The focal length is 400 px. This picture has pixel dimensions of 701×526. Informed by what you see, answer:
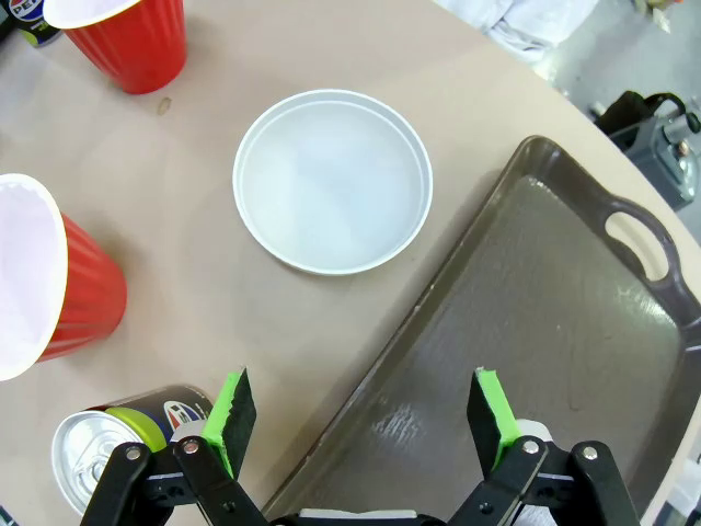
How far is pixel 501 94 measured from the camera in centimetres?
30.0

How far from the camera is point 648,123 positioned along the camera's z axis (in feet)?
3.233

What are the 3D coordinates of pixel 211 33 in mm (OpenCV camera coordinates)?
(-120, -199, 276)

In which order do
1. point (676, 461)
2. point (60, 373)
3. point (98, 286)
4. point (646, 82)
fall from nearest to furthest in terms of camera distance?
point (98, 286), point (60, 373), point (676, 461), point (646, 82)

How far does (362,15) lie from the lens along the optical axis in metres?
0.296

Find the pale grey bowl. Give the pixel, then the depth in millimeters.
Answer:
[331,181], 263 millimeters

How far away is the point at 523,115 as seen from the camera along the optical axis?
0.981 ft

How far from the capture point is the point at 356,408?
0.235 metres

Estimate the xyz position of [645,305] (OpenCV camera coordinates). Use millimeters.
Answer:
(254, 29, 284)

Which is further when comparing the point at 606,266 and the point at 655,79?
the point at 655,79

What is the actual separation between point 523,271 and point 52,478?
1.264 feet

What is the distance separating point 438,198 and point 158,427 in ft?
0.741

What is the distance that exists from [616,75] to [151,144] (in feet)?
6.616

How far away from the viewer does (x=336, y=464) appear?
234 mm

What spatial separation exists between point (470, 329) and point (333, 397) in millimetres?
101

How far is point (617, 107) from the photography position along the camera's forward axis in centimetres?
117.8

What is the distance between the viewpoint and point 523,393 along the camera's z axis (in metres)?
0.256

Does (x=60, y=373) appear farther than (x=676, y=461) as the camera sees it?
No
